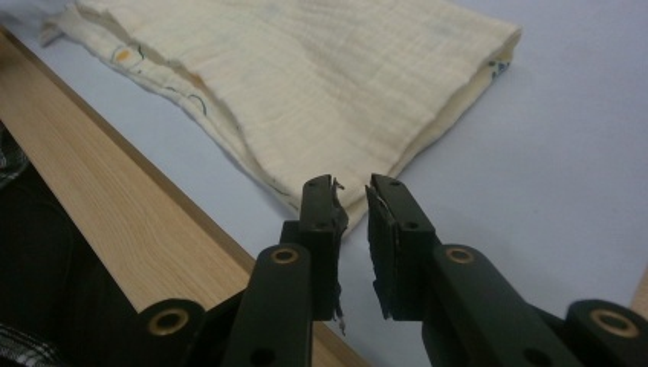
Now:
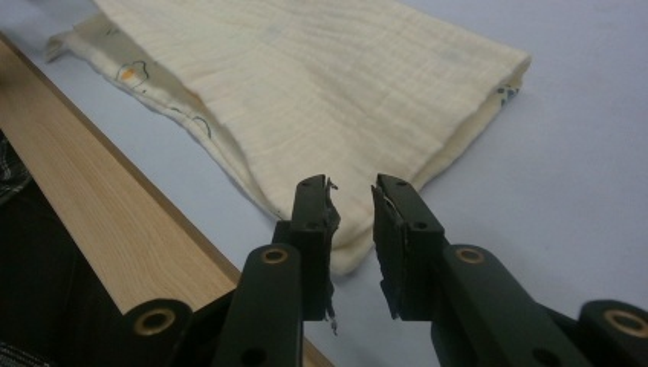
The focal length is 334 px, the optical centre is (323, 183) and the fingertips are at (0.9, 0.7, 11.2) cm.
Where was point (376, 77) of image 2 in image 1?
[369, 50]
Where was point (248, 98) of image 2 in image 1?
[246, 75]
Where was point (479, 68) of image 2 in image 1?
[470, 40]
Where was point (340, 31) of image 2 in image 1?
[334, 6]
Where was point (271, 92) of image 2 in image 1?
[265, 68]
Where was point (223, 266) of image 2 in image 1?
[219, 240]
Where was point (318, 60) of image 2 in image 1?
[314, 36]
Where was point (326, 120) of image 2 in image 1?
[321, 95]
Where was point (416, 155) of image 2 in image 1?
[409, 125]
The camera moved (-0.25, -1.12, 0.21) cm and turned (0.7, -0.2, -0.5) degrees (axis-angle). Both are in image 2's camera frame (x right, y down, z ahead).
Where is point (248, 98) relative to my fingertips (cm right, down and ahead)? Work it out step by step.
Match in image 1: (246, 75)
Lens distortion: small
Corrected for the turn = (246, 75) rotated by (-0.7, 0.2, 0.5) degrees = (248, 79)
Disparity in y = 79 − 98 = -19 px
Pixels from centre = 79 − 183 = -104 px
Depth = (focal length × move down − pixels from centre × move ahead) / disparity = (334 × (-1.12) − (-104) × 0.21) / (-19) = (-374.08 − (-21.84)) / (-19) = -352.24 / (-19) = 18.5 cm
Right of the camera = (x − centre x) × depth / focal length = (248 − 323) × 18.5 / 334 = -4.2 cm
Down from the camera = (y − centre y) × depth / focal length = (98 − 183) × 18.5 / 334 = -4.7 cm
Offset = (right, down, depth) − fingertips = (-4.2, -4.7, 18.5) − (0.9, 0.7, 11.2) = (-5.1, -5.4, 7.3) cm
Between the fingers? no
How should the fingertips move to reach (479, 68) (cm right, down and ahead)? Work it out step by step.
Match in image 1: (470, 40)
Lens distortion: small
Corrected for the turn = (470, 40) rotated by (-0.7, 0.2, 0.5) degrees = (472, 46)
Disparity in y = 46 − 68 = -22 px
Pixels from centre = 46 − 183 = -137 px
Depth = (focal length × move down − pixels from centre × move ahead) / disparity = (334 × (-1.12) − (-137) × 0.21) / (-22) = (-374.08 − (-28.77)) / (-22) = -345.31 / (-22) = 15.7 cm
Right of the camera = (x − centre x) × depth / focal length = (479 − 323) × 15.7 / 334 = 7.3 cm
Down from the camera = (y − centre y) × depth / focal length = (68 − 183) × 15.7 / 334 = -5.4 cm
Offset = (right, down, depth) − fingertips = (7.3, -5.4, 15.7) − (0.9, 0.7, 11.2) = (6.4, -6.1, 4.5) cm
Between the fingers? no
